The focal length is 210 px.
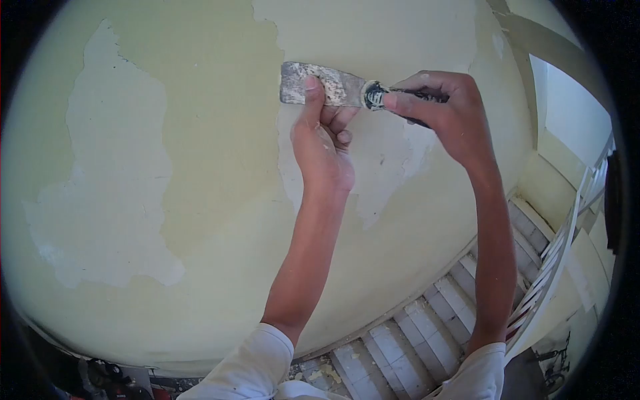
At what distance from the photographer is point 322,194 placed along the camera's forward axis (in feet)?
0.653

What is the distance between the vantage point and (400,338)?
1427 millimetres

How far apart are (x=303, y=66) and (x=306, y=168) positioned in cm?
11.0

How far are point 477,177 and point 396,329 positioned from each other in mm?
1952

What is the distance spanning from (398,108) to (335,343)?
183.8 centimetres

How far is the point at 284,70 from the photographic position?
0.185 meters

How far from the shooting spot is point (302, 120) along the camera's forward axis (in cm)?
18.4

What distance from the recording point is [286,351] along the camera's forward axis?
0.761ft

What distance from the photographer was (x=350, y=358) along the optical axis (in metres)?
1.412

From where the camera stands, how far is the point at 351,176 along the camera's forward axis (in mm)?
212

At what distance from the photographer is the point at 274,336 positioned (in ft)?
0.796

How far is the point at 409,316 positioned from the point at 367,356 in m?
0.541

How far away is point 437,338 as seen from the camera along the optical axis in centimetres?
127.0

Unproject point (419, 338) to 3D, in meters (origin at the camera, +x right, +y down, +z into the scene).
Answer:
(0.965, 1.189, 1.294)

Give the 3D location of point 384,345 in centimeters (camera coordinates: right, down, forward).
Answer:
(66.6, 126.4, 138.3)

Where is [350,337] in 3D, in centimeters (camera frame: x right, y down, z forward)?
(36.2, 116.8, 146.6)

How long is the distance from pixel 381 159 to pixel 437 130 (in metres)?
0.201
